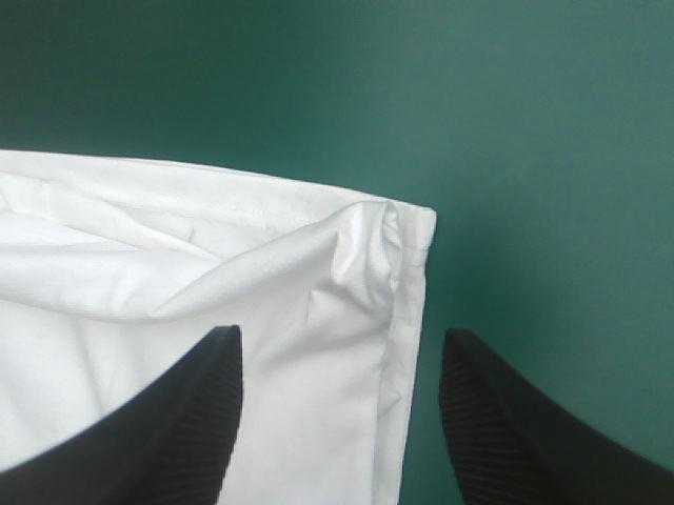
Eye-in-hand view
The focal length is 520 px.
Query: The white cloth near (130, 257), left of the hand or right of it?
Result: Left, I think.
Query: Tell me whether the jaws would still fall short of the white cloth near (130, 257) once pushed 20 cm along their axis.
Result: No.
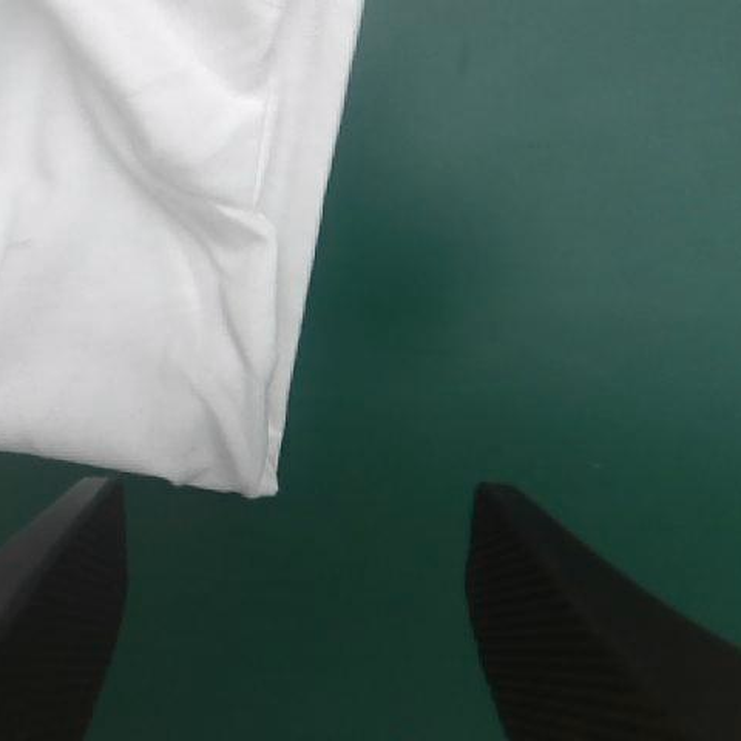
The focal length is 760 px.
Query: The white cloth near (59, 196), left of the hand or right of it?
Result: Left, I think.
Query: Tell me whether the jaws would still fall short of the white cloth near (59, 196) once pushed 4.1 cm along their axis.
Result: Yes.
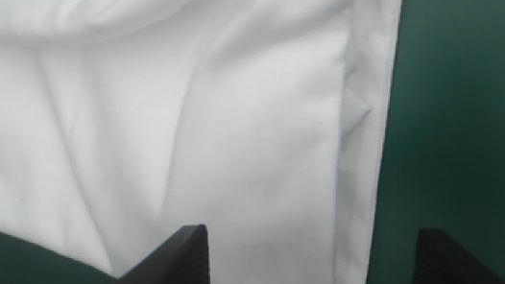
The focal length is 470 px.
Query: The white cloth near (132, 86), left of the hand or right of it?
Result: Left, I think.
Query: Tell me whether the jaws would still fall short of the white cloth near (132, 86) once pushed 6 cm along their axis.
Result: Yes.
